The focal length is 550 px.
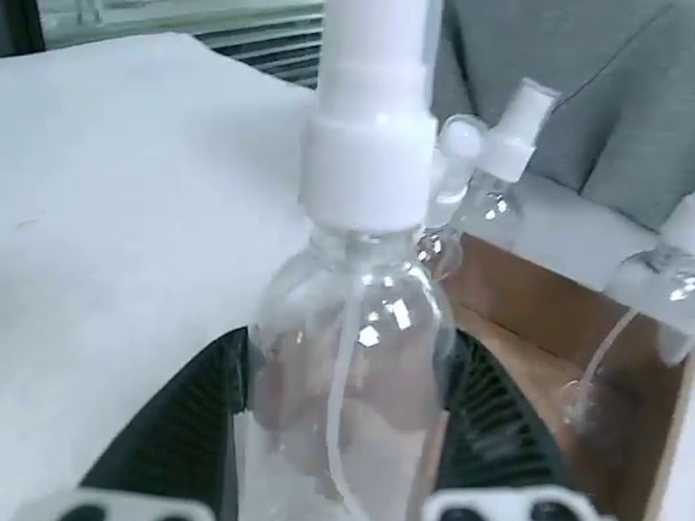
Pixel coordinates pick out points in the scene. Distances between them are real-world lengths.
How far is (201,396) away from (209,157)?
1.318 ft

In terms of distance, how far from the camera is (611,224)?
458 mm

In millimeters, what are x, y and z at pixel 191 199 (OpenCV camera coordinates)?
(-120, -47, 423)

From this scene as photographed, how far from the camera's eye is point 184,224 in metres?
0.398

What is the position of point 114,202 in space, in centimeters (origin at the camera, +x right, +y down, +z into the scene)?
(-17.3, -4.3, 41.0)

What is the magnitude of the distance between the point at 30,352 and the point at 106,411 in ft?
0.196

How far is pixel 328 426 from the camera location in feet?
0.400

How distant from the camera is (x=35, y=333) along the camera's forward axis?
0.299 metres

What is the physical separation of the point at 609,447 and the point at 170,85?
1.760ft

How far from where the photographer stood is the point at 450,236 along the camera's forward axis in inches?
8.86

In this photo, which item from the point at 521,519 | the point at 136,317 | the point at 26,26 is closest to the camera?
the point at 521,519

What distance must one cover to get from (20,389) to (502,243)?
0.253 meters

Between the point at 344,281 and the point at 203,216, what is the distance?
31.5 cm

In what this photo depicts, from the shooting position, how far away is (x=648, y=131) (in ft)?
1.190

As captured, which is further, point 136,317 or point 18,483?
point 136,317

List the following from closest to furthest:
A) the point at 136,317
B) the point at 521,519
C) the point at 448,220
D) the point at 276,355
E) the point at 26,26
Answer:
the point at 521,519, the point at 276,355, the point at 448,220, the point at 136,317, the point at 26,26

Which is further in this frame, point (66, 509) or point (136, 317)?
point (136, 317)

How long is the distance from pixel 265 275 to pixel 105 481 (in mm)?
279

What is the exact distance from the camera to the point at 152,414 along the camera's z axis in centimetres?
9.8

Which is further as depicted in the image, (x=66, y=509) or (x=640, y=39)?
(x=640, y=39)

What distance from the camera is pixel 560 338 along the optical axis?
1.056ft

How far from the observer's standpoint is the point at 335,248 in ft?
0.369

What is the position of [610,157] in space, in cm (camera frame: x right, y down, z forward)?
(19.4, -7.6, 40.3)
